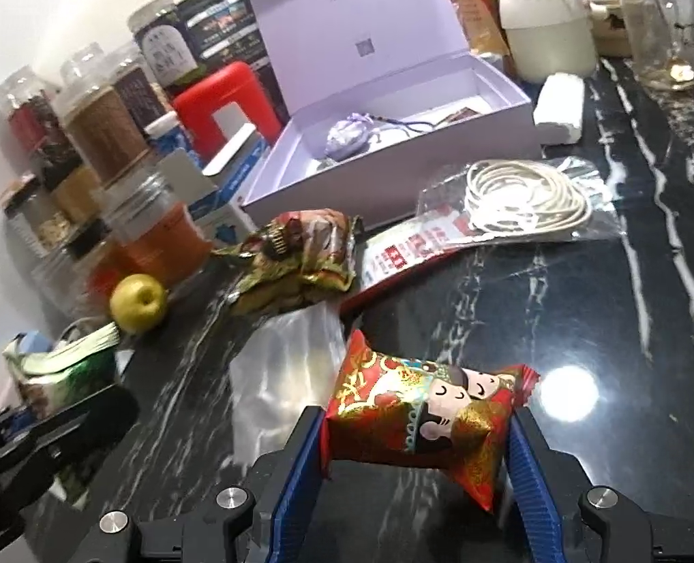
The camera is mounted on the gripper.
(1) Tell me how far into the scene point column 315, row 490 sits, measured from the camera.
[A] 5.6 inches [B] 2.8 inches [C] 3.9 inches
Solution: [C]
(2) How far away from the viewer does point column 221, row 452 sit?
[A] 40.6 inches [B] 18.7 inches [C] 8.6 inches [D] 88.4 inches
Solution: [C]
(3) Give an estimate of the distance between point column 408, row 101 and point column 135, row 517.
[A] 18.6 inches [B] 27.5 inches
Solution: [A]
